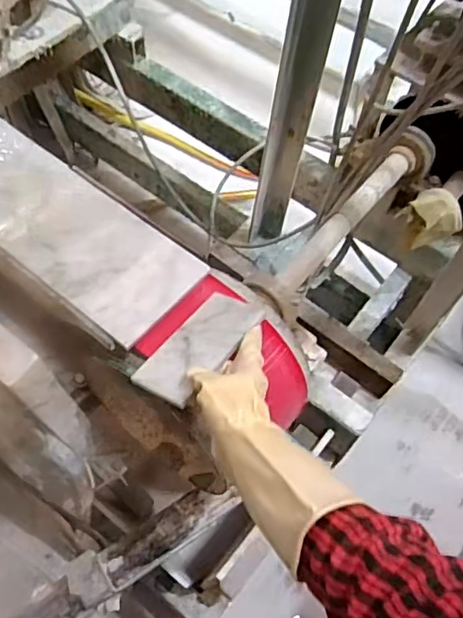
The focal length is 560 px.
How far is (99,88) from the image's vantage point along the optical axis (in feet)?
5.99

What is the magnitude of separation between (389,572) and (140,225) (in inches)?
19.83

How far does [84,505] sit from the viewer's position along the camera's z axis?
98.8cm

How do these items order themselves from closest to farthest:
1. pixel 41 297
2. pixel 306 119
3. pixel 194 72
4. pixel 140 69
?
1. pixel 41 297
2. pixel 306 119
3. pixel 140 69
4. pixel 194 72

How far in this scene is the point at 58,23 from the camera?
104.1cm

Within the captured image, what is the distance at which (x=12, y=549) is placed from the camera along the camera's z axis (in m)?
1.19

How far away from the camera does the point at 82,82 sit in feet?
5.93

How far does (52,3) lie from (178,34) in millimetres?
1288

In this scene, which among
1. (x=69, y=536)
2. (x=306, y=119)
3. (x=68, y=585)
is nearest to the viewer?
(x=68, y=585)

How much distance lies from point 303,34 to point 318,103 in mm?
366

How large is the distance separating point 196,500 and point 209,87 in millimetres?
1605

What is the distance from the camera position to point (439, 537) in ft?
4.29

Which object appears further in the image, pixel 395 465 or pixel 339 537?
pixel 395 465

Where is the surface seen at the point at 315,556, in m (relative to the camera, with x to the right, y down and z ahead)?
(0.060, 0.180, 0.398)

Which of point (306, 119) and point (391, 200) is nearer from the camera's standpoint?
point (306, 119)

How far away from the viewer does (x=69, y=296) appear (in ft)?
2.16

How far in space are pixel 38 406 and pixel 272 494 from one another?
14.97 inches

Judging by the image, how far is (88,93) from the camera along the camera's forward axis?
1820 mm

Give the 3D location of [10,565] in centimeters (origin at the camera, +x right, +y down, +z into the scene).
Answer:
(-49.0, 56.9, 117.1)

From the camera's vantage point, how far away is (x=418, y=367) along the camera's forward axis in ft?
5.02

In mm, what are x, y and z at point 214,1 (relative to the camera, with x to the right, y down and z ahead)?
(-78, -1283, 2461)

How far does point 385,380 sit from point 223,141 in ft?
2.15
